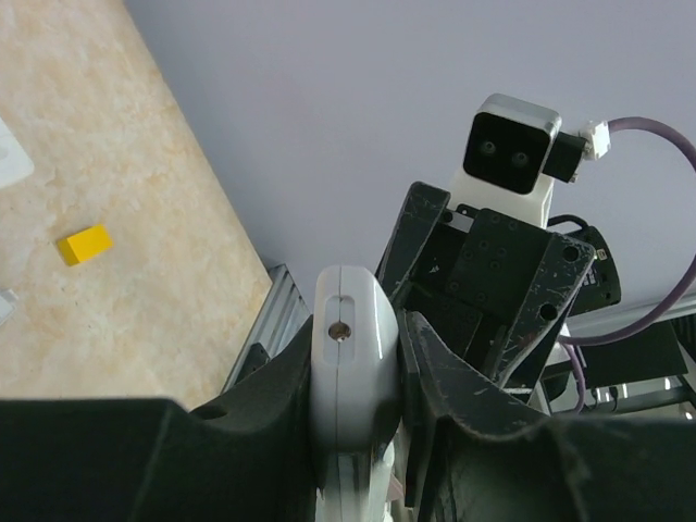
Which of these is closer to the viewer: the spot at pixel column 489, row 44 or the spot at pixel column 346, row 435?
(A) the spot at pixel column 346, row 435 (B) the spot at pixel column 489, row 44

A

Find the distance between the spot at pixel column 578, row 320 and the camera.
(A) 13 cm (B) 87 cm (C) 46 cm (D) 25 cm

B

Which is the more faraway one, the spot at pixel column 128, row 166 or the spot at pixel column 238, row 89?
(A) the spot at pixel column 128, row 166 (B) the spot at pixel column 238, row 89

B

How far does the spot at pixel column 165, row 27 lie from the point of view of this shot?
(A) 70 cm (B) 105 cm (C) 47 cm

A

Estimate depth: the spot at pixel column 479, row 383.
(A) 5 cm (B) 10 cm

B

how far is it the spot at pixel column 578, row 320 to the spot at pixel column 346, row 435
(A) 89 cm (B) 44 cm (C) 22 cm (D) 179 cm

A

How far is the spot at pixel column 479, row 383 away from the spot at pixel column 128, row 166?
(A) 55 cm (B) 13 cm (C) 115 cm (D) 27 cm

A

